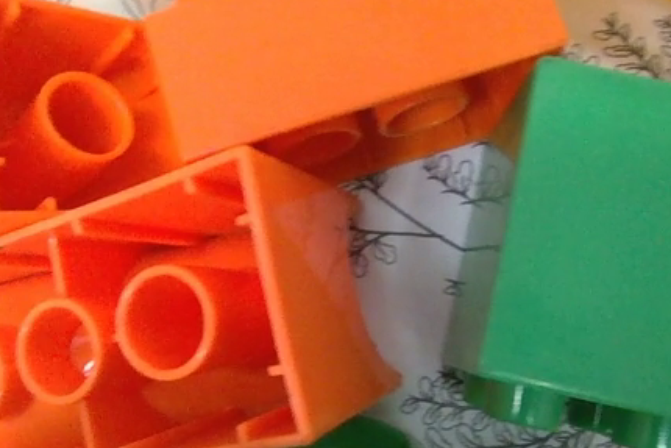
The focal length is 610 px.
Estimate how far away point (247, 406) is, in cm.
8.0
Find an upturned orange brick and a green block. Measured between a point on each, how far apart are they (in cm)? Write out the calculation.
Upturned orange brick: pixel (106, 348), depth ≈ 7.2 cm
Green block: pixel (629, 255), depth ≈ 6.8 cm
Difference in the image plane ≈ 6.1 cm
Depth difference = 7.2 - 6.8 = 0.4 cm
Total distance = √(difference in the image plane² + depth difference²) = √(6.1² + 0.4²) = 6.1 cm
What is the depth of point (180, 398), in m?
0.08
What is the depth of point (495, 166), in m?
0.09
